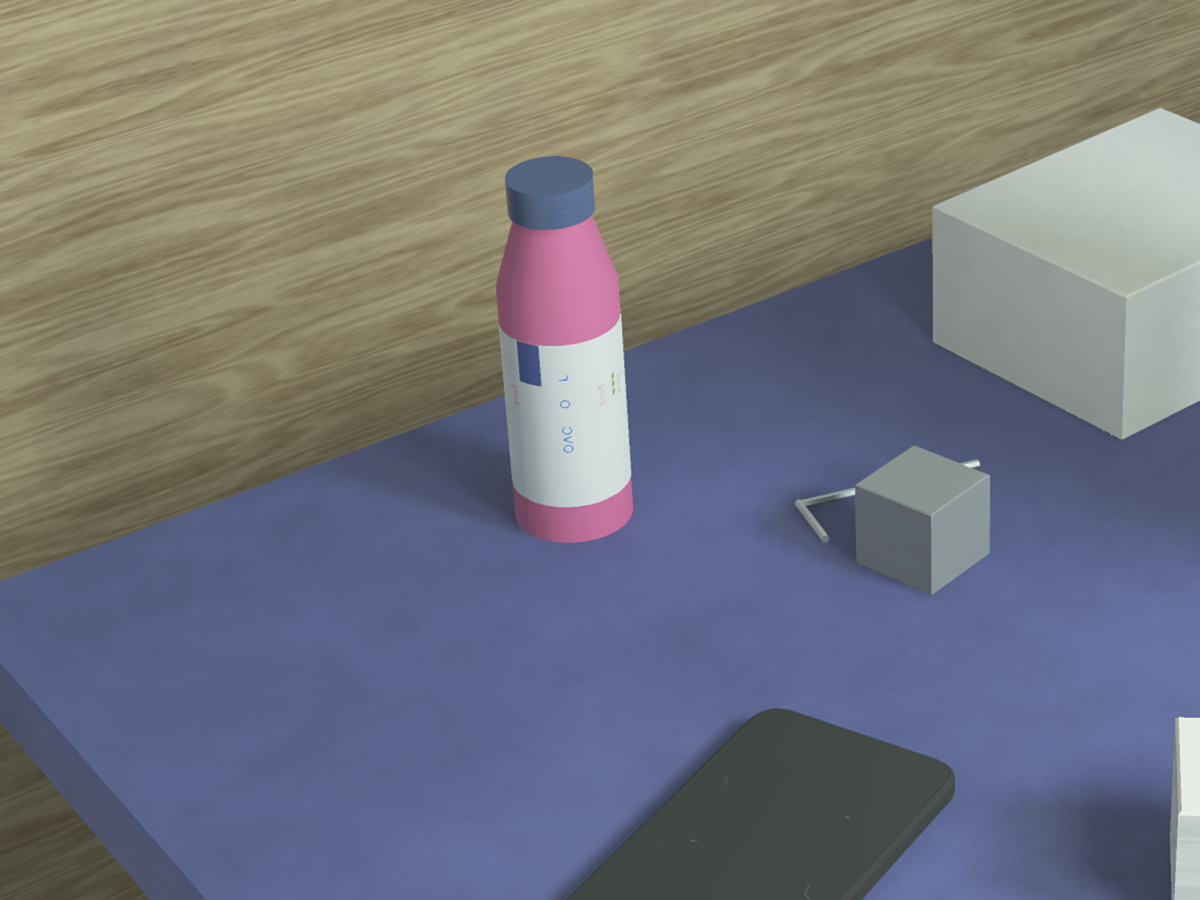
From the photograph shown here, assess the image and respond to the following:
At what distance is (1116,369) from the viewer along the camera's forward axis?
1129mm

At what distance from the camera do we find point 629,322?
164.8cm

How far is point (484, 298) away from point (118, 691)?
0.576 m

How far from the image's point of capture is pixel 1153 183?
1.185 meters

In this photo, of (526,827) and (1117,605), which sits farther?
(1117,605)

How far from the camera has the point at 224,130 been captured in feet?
4.797

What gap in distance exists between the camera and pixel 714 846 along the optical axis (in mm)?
941

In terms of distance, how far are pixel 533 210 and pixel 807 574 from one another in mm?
159

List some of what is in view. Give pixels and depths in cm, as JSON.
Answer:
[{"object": "bottle", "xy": [562, 357], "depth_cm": 106.6}, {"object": "box", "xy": [1082, 275], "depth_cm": 112.6}]

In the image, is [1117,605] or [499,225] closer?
[1117,605]

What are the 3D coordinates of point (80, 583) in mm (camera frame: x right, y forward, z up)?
(-184, 1102, -47)

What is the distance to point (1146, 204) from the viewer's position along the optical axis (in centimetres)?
117.0

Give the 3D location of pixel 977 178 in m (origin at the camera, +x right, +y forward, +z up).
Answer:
(0.211, 1.745, 0.152)

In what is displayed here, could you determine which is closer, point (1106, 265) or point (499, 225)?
point (1106, 265)

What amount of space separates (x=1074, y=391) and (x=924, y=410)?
0.057 m

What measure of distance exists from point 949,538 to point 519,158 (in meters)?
0.557

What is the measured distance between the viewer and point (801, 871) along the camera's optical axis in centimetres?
92.8

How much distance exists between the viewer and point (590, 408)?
3.540 feet
